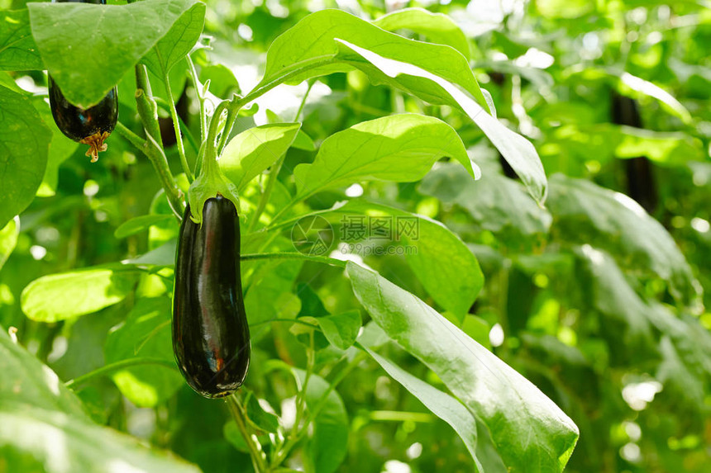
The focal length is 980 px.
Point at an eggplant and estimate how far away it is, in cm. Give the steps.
Position in the image: (211, 302)
Edges: (207, 200), (212, 396)
Span in pixels = sqrt((212 - 207)^2 + (396 - 200)^2) = 196 px
Actual span ≈ 14.9 cm
Depth = focal length * actual span / span in pixels = 980 * 14.9 / 196 = 74.5 cm
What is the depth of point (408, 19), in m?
0.895
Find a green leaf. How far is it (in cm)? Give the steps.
Position in the image: (329, 58)
Edges: (273, 43), (471, 71)
Span in pixels = sqrt((471 - 273)^2 + (71 - 43)^2) = 200 px
Actual span ≈ 15.9 cm
Depth = focal length * actual span / span in pixels = 980 * 15.9 / 200 = 77.9 cm
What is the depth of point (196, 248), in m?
0.739
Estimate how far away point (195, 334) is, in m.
0.727
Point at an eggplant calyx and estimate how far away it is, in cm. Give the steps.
Position in the image: (210, 186)
Edges: (199, 224), (214, 149)
Span in pixels = sqrt((214 - 199)^2 + (224 - 149)^2) = 76 px
Actual span ≈ 5.8 cm
Depth = focal length * actual span / span in pixels = 980 * 5.8 / 76 = 74.8 cm
